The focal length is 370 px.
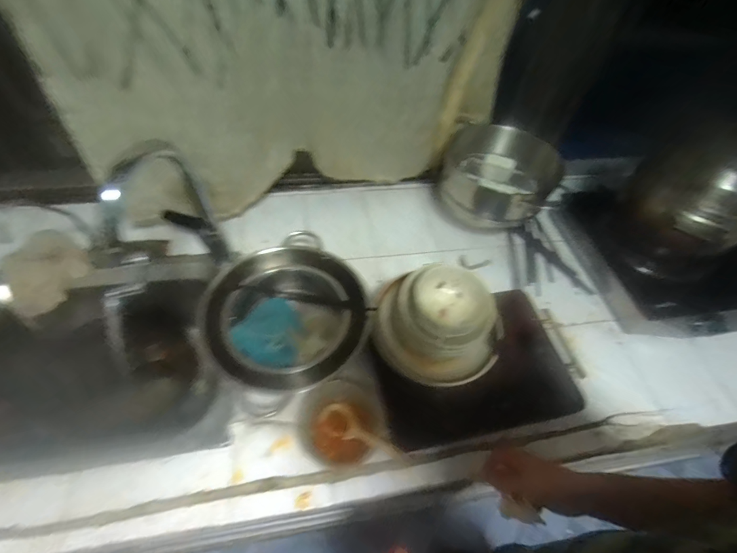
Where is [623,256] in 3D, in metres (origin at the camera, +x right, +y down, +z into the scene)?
(0.545, -0.043, 0.791)

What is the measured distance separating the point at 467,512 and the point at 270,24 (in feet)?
4.186

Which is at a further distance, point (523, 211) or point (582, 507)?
point (523, 211)

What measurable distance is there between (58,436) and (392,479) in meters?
0.591

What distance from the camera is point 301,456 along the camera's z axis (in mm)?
571

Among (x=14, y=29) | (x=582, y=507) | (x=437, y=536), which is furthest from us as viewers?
(x=437, y=536)

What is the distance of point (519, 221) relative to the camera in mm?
781

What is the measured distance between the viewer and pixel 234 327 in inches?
24.76

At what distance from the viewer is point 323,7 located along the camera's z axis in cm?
59.9

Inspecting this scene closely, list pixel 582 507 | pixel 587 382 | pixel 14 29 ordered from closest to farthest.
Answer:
pixel 582 507
pixel 14 29
pixel 587 382

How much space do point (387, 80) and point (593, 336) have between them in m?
0.652

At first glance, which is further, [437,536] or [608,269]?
[437,536]

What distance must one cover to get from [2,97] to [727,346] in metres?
1.532

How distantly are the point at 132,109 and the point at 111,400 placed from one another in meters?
0.537

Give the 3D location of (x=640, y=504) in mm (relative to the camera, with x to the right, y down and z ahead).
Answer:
(306, 257, 417)

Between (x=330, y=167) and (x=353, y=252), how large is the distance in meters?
0.209

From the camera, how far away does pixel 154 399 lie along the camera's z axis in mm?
762

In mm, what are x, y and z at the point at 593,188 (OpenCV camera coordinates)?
(633, -248, 1039)

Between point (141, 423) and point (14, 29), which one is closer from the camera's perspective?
point (14, 29)

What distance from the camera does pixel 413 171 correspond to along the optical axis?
0.917 metres

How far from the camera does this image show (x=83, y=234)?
2.459ft

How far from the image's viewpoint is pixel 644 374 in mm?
712

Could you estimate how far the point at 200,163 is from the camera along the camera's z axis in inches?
27.54
